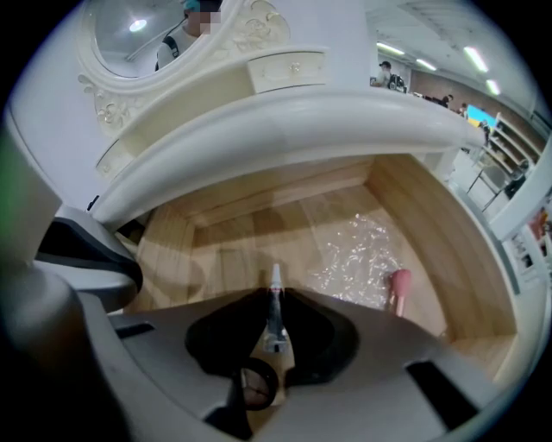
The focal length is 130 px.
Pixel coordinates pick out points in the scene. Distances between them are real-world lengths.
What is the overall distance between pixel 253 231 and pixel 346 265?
0.12m

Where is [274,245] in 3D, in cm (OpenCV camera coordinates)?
(-0.4, 2.8, 15.8)

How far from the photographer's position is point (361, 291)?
4.26 inches

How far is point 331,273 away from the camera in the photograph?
126mm

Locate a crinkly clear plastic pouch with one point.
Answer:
(358, 255)

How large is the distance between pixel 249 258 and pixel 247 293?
6.2 centimetres

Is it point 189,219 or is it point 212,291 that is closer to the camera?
point 212,291

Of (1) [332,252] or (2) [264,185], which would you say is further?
(2) [264,185]

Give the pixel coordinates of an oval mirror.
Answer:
(155,34)

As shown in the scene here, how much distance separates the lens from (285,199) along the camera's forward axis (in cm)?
19.2

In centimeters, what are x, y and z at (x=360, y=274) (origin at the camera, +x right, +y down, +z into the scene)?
(8.6, 5.4, 11.8)

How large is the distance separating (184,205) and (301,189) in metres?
0.17

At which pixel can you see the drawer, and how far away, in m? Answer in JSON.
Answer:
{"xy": [233, 229], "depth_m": 0.185}

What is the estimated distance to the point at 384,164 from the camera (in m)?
0.14

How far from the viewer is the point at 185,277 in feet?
0.48

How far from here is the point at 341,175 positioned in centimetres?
17.6

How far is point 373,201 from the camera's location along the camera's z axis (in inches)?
6.53

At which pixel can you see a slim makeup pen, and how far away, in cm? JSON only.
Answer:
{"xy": [275, 280], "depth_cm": 11.5}

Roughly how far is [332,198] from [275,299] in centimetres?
15.3

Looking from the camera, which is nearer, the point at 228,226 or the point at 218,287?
the point at 218,287

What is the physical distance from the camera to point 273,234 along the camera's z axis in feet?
0.55
